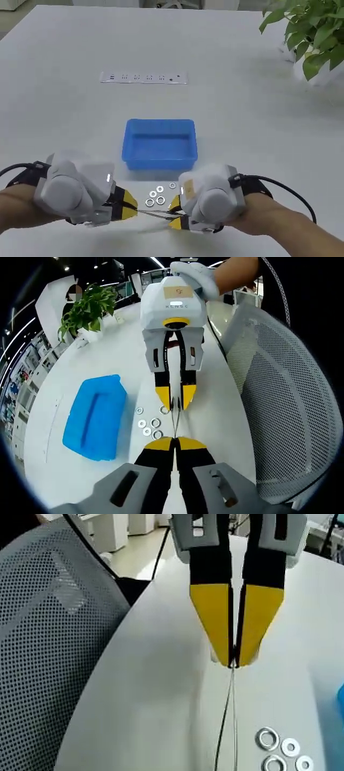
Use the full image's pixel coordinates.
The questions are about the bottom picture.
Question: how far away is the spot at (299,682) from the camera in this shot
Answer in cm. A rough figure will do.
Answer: The spot at (299,682) sits about 17 cm away.

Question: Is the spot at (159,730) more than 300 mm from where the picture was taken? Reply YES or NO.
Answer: NO

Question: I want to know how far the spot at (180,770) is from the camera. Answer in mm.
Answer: Estimated at 123 mm.

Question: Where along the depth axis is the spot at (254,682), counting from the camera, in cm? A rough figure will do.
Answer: That's 17 cm.

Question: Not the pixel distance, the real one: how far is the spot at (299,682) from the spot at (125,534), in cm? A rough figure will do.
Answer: It's about 357 cm.

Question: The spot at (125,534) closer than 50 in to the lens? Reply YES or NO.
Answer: NO

